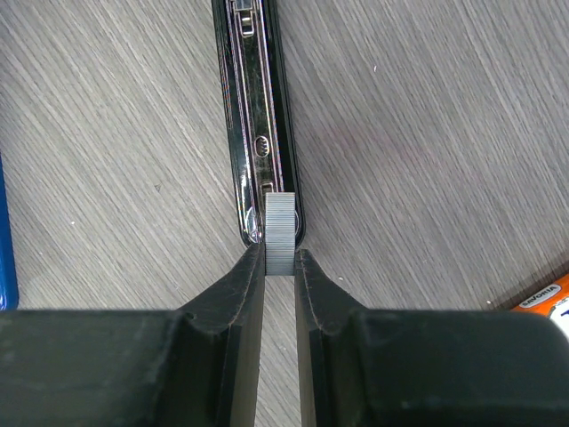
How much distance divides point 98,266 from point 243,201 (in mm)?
92

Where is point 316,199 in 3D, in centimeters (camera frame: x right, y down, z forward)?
(1.7, -0.7, 19.5)

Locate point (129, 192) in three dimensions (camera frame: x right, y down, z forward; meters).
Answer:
(-0.085, -0.011, 0.189)

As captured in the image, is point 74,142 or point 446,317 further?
point 74,142

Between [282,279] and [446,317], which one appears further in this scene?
[282,279]

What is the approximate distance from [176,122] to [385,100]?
11.3 centimetres

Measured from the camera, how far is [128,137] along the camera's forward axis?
18.5cm

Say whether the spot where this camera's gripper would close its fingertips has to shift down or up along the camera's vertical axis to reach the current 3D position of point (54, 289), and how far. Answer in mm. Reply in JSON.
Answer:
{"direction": "down", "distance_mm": 26}

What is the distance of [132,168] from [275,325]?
0.12m

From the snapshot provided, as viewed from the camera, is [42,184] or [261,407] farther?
[261,407]

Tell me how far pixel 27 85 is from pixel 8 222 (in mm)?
74

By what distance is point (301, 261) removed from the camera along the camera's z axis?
0.12 m

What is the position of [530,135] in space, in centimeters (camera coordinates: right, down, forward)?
(13.8, -4.4, 19.4)

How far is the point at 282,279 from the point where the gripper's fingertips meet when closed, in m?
0.06

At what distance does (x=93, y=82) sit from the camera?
17.9cm

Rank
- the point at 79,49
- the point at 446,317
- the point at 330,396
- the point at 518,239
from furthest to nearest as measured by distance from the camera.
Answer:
the point at 518,239
the point at 79,49
the point at 330,396
the point at 446,317

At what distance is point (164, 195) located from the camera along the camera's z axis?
190 millimetres

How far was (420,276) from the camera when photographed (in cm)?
20.5

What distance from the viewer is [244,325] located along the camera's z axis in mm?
73

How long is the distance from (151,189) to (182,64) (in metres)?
0.07

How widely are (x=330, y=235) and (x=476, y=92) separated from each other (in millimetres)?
112

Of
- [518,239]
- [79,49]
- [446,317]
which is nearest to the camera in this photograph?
[446,317]

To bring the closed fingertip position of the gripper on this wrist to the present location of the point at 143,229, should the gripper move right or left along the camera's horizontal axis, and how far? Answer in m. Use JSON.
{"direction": "left", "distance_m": 0.076}

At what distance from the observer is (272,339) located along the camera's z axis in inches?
8.16

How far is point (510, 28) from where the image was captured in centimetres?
18.4

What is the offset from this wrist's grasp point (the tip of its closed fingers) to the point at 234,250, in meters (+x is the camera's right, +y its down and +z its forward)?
(-0.026, 0.003, 0.048)

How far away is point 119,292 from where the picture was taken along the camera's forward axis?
7.80 inches
